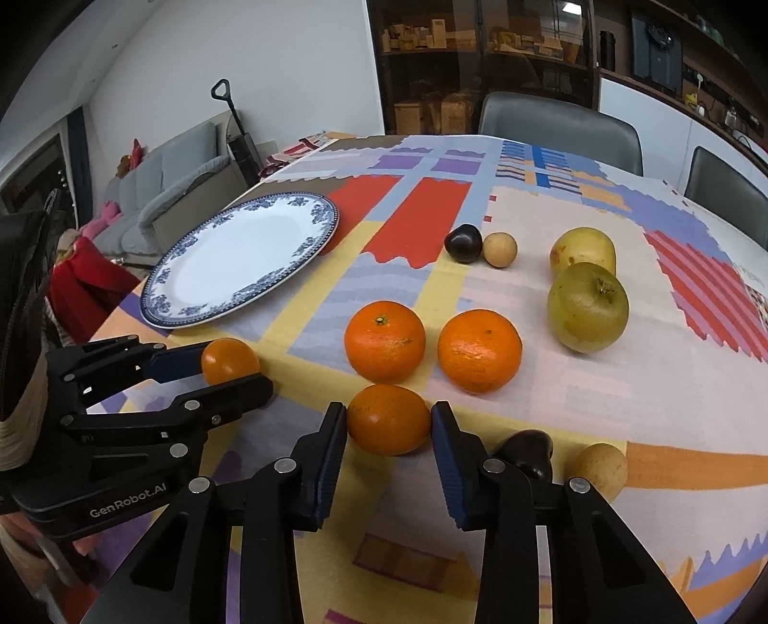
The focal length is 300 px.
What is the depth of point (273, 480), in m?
0.069
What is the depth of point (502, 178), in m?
0.318
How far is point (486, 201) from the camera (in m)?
0.275
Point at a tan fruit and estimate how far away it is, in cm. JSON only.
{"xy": [582, 243], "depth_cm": 15.0}
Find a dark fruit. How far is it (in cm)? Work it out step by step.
Position in the image: (462, 243)
Opposite edges: (454, 229), (476, 259)
Size in pixels = √((476 − 454)² + (259 − 229)²) = 37 px
Physical size ≈ 2.6 cm
Distance = focal length × physical size / size in pixels = 300 × 2.6 / 37 = 21.1 cm
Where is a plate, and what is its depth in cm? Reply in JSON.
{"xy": [246, 250], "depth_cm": 25.8}
